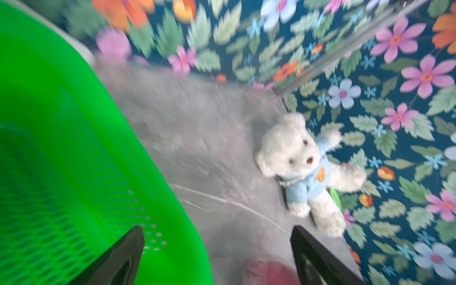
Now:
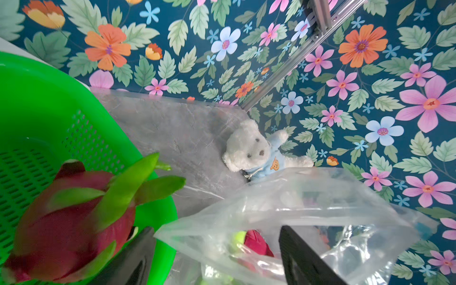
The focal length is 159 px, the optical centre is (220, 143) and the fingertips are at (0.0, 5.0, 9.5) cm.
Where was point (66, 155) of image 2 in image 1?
[53, 153]
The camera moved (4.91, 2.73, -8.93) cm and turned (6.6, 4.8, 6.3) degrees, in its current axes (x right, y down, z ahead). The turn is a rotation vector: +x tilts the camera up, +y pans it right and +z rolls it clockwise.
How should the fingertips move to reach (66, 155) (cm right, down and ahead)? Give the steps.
Same point in image 1: (53, 153)
Lens distortion: small
With the camera's turn undone = (53, 153) rotated by (-6.6, -4.8, -6.3) degrees = (21, 195)
Parallax in x = 21 - 66 = -45 px
Pixels from centre = 21 - 220 = -199 px
Depth = (focal length * move right - pixels from centre * move ahead) / parallax = (159 * 4.91 - (-199) * (-8.93)) / (-45) = (780.69 - 1777.07) / (-45) = -996.38 / (-45) = 22.1 cm
Right of the camera: about -21.4 cm
Down from the camera: about 1.5 cm
From the fingertips = (right, down, depth) - fingertips = (-21.4, 1.5, 22.1) - (0.0, 5.0, 9.5) = (-21.4, -3.5, 12.6) cm
Would closing now pinch that exact spot? no
